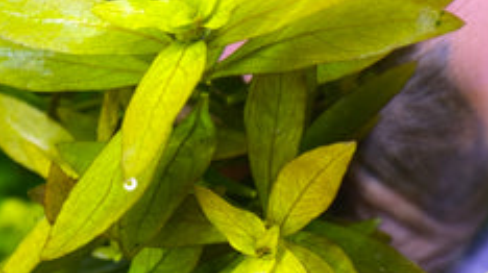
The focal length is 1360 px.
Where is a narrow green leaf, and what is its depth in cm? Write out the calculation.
Position in the image: (343, 36)
Edges: (215, 67), (455, 15)
Size in the image = √((455 - 215)² + (67 - 15)²) = 246 px
Real size ≈ 4.0 cm
Depth = focal length · real size / size in the image = 1360 · 4.0 / 246 = 22.1 cm
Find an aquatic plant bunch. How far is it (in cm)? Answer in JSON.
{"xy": [174, 230], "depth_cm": 24.9}
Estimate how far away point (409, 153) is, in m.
0.29
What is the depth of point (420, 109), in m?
0.29
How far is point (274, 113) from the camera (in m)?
0.24
